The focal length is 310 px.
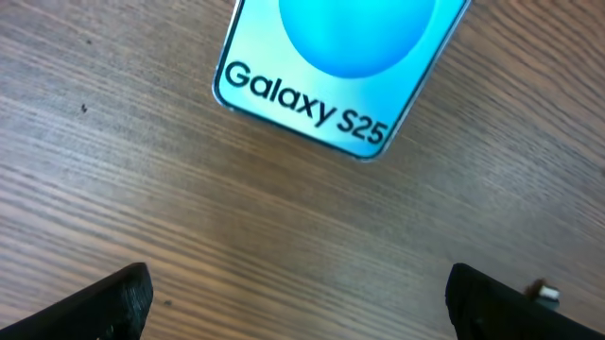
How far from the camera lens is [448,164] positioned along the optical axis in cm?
13.8

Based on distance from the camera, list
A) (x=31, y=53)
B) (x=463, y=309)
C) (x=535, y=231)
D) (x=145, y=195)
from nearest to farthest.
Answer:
(x=463, y=309)
(x=31, y=53)
(x=145, y=195)
(x=535, y=231)

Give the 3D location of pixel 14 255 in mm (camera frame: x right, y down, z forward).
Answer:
(-137, 40, 144)

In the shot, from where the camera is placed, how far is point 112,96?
0.379 ft

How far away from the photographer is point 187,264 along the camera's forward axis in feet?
0.501

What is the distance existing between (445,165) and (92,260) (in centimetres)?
17.4

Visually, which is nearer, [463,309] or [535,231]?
[463,309]

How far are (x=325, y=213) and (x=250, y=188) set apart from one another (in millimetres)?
37

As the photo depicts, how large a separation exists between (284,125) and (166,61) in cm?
4.9

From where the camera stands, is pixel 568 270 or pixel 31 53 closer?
pixel 31 53

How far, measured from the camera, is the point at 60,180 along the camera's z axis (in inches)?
5.08

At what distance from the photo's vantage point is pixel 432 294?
173mm

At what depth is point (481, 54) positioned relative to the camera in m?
0.118

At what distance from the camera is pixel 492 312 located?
0.242 feet

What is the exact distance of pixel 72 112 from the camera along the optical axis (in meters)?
0.117

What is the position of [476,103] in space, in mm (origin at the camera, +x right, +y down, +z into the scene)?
(72, -28, 126)

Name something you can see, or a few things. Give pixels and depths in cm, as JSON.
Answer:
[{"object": "phone", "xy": [332, 65], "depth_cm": 10.7}]

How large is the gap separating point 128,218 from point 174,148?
0.043 m
